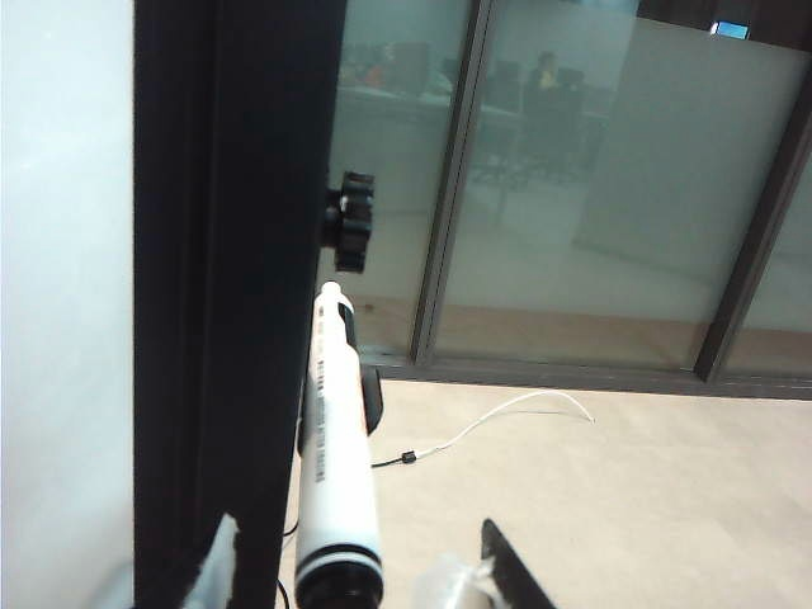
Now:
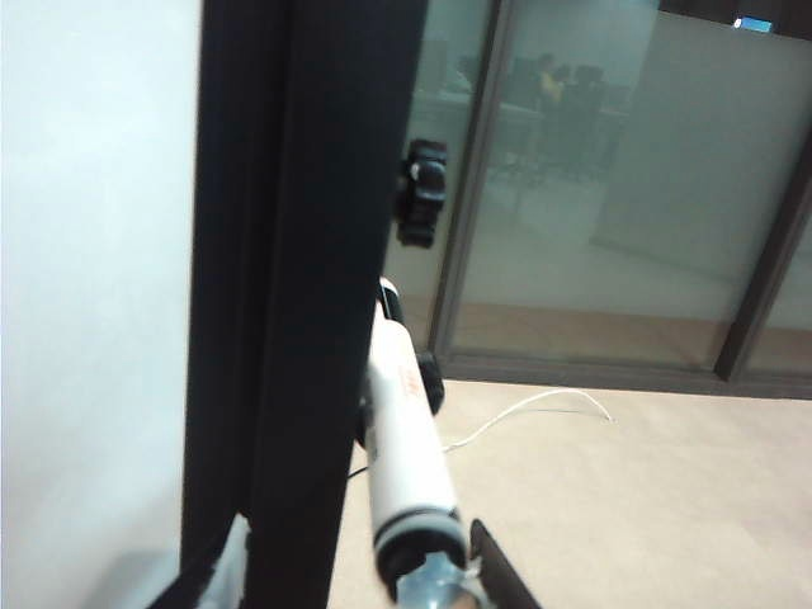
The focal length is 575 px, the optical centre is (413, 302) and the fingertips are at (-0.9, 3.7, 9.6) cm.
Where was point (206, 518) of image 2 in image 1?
[155, 531]
